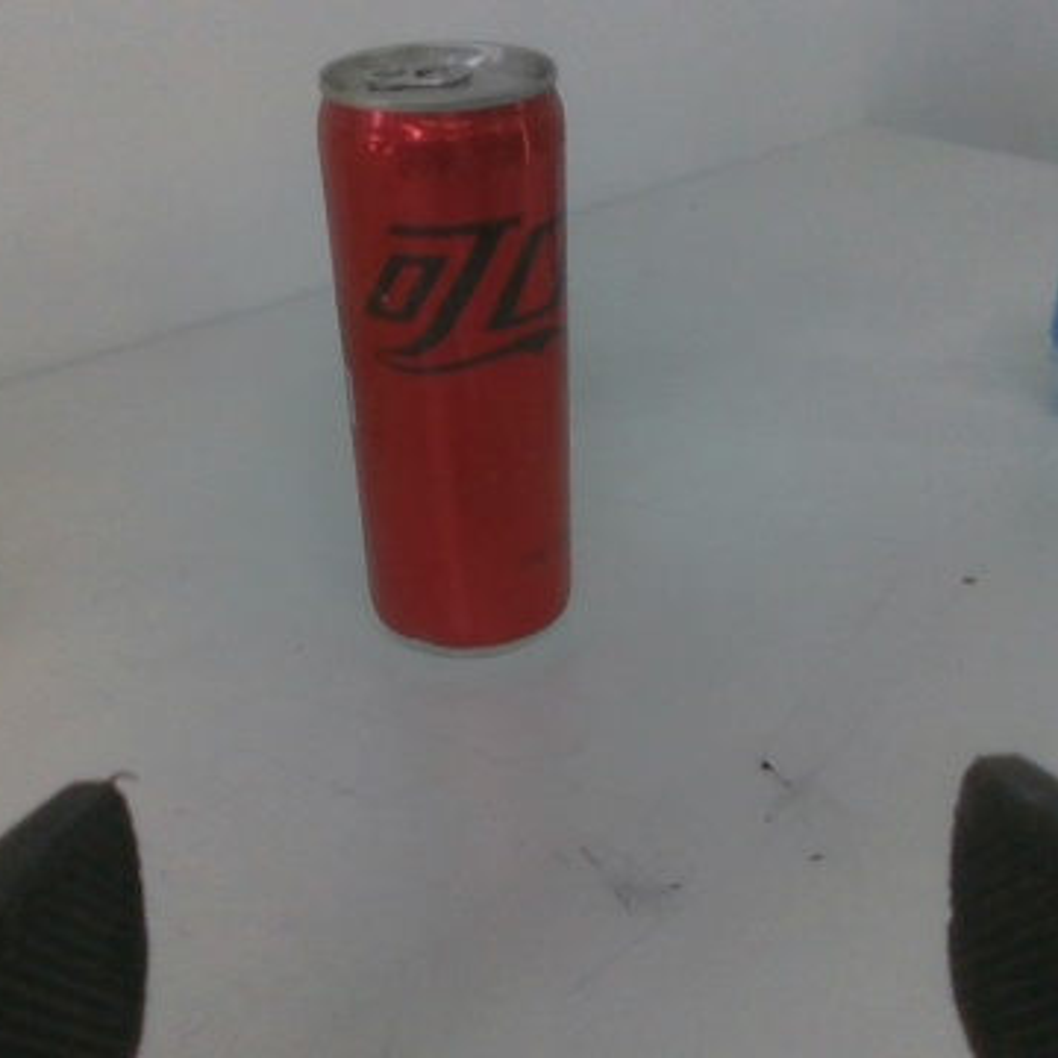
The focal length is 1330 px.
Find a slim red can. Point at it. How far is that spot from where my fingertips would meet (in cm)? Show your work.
Where the fingertips would meet: at (543, 875), depth ≈ 11.9 cm
Slim red can: at (442, 113), depth ≈ 27.8 cm
Forward = object depth − fingertip depth = 27.8 − 11.9 = 15.9 cm
Right of the fingertips ≈ -1.6 cm
Down from the fingertips ≈ -11.8 cm
Straight-line distance = √(forward² + right² + down²) = √(15.9² + (-1.6)² + (-11.8)²) = 19.9 cm
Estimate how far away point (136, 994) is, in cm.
11.8
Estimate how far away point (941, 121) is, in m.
0.833
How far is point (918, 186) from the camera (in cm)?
68.3
